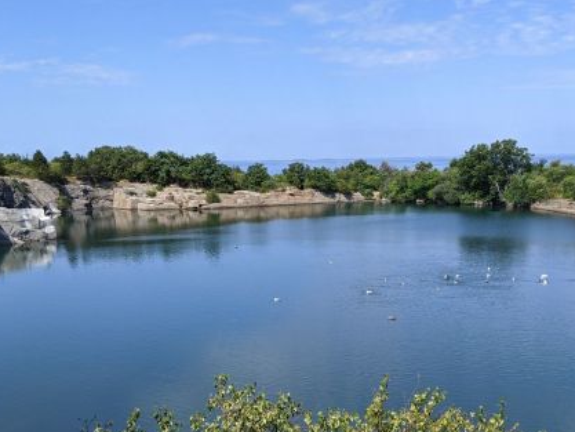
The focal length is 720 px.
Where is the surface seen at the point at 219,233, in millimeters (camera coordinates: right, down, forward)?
(-7164, 1950, 76539)

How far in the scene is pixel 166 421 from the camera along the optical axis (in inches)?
370

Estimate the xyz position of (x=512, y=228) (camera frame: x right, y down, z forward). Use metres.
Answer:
(23.58, 1.38, 76.59)

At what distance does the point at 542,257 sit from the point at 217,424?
50.9m

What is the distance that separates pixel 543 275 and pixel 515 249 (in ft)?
48.1

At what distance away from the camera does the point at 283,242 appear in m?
69.0

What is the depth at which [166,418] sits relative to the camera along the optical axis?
9578 millimetres

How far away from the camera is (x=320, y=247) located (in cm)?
6434

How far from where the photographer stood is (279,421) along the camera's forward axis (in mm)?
9278

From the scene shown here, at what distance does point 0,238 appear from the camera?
67.3 m

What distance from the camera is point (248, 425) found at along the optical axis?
9.16 m

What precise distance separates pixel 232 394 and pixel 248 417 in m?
0.72

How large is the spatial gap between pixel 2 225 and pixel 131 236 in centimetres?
1254

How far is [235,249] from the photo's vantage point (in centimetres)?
6402

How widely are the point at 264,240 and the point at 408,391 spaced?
155 ft

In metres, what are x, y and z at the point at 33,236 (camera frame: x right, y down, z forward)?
(-24.91, 2.07, 70.72)

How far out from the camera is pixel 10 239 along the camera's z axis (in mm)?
68298
